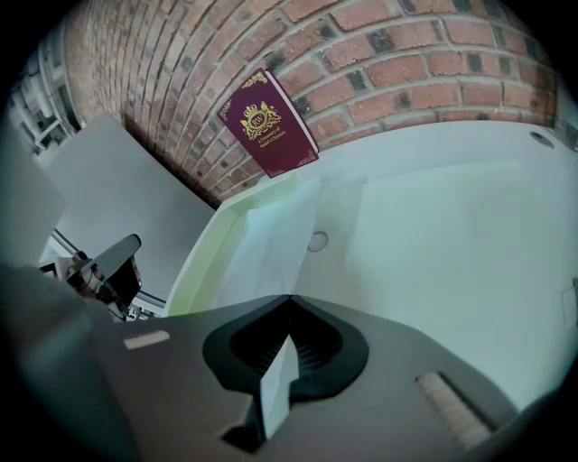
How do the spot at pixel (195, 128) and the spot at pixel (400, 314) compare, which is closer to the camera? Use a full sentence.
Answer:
Out of the spot at pixel (195, 128) and the spot at pixel (400, 314), closest to the camera is the spot at pixel (400, 314).
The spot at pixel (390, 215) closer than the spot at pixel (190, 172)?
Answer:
Yes
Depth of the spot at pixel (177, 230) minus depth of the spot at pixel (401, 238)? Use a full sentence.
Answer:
Seen from the camera, the spot at pixel (177, 230) lies further off than the spot at pixel (401, 238) by about 0.379 meters.
